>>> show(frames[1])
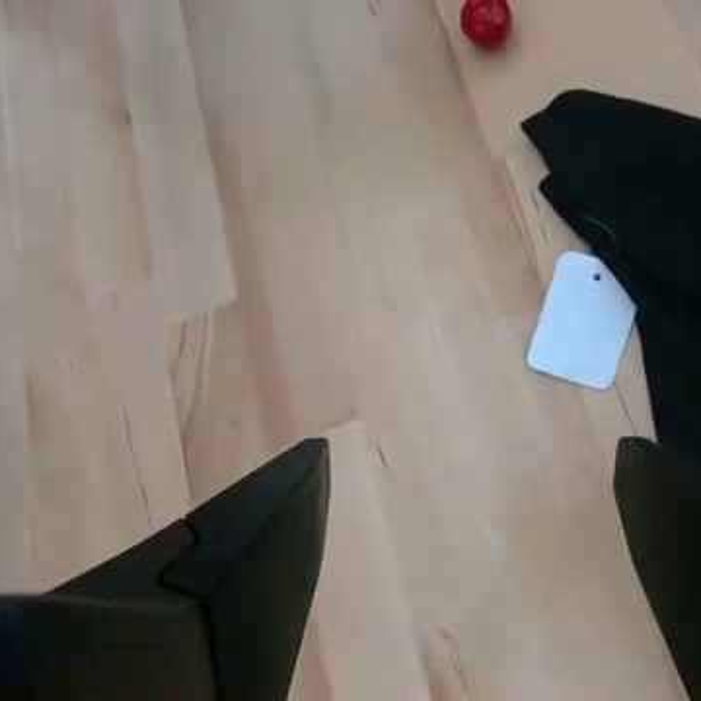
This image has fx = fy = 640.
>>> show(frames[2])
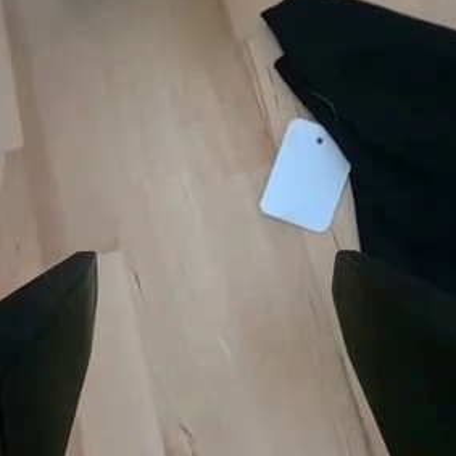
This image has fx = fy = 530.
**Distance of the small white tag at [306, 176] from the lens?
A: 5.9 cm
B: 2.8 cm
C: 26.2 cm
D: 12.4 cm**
C: 26.2 cm

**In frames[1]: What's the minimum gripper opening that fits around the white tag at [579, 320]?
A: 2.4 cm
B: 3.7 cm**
B: 3.7 cm

